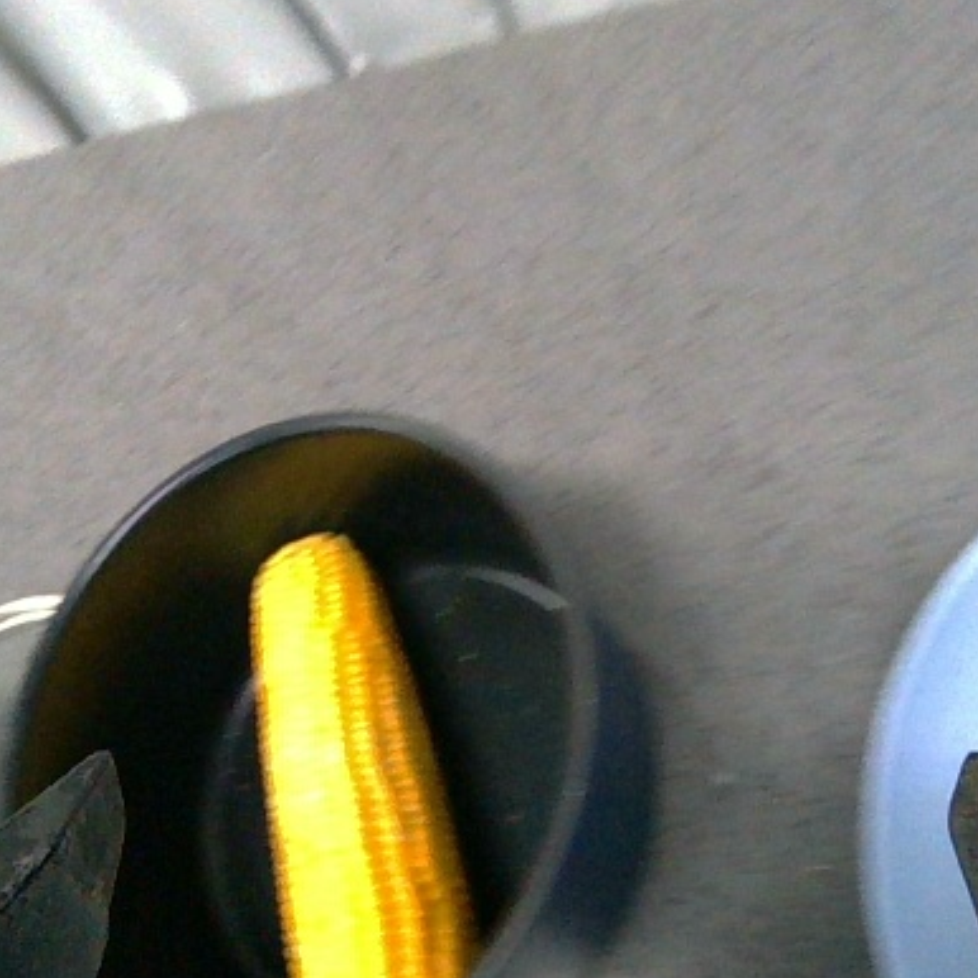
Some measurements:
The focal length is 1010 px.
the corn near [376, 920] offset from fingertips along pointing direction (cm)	9.2
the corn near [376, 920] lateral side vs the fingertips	left
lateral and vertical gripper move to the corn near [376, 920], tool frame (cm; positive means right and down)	[-2.2, 13.0]
